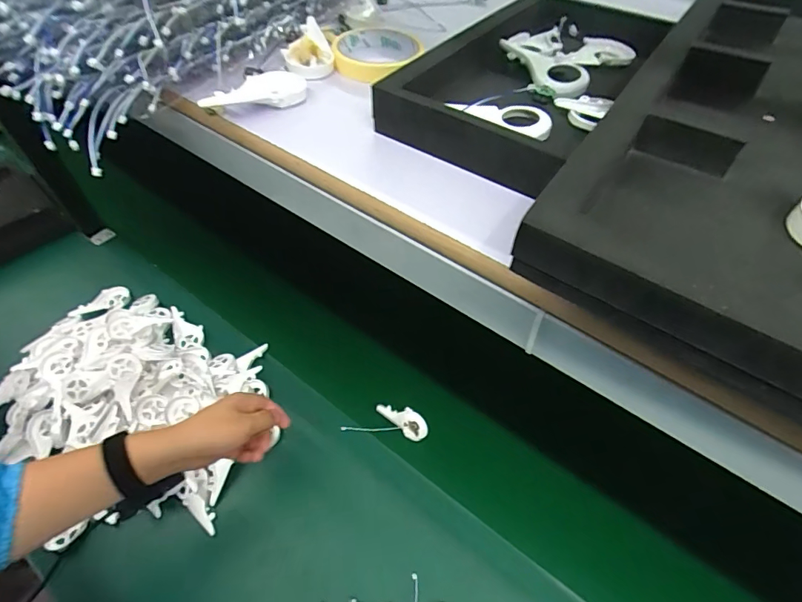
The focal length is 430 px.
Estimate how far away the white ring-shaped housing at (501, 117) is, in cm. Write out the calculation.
Opposite edges: (445, 103), (547, 138)
True size ≈ 8.4 cm
Size in the image = √((547 − 445)² + (138 − 103)²) = 108 px
Distance from the camera = focal length × true size ÷ size in the image = 430 × 8.4 ÷ 108 = 33.4 cm
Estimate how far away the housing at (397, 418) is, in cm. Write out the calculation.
Opposite edges: (342, 426), (424, 439)
True size ≈ 12.4 cm
Size in the image = √((424 − 342)² + (439 − 426)²) = 83 px
Distance from the camera = focal length × true size ÷ size in the image = 430 × 12.4 ÷ 83 = 64.2 cm
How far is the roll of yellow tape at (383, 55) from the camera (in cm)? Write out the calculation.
Opposite edges: (332, 51), (424, 51)
True size ≈ 9.1 cm
Size in the image = 424 − 332 = 92 px
Distance from the camera = focal length × true size ÷ size in the image = 430 × 9.1 ÷ 92 = 42.5 cm
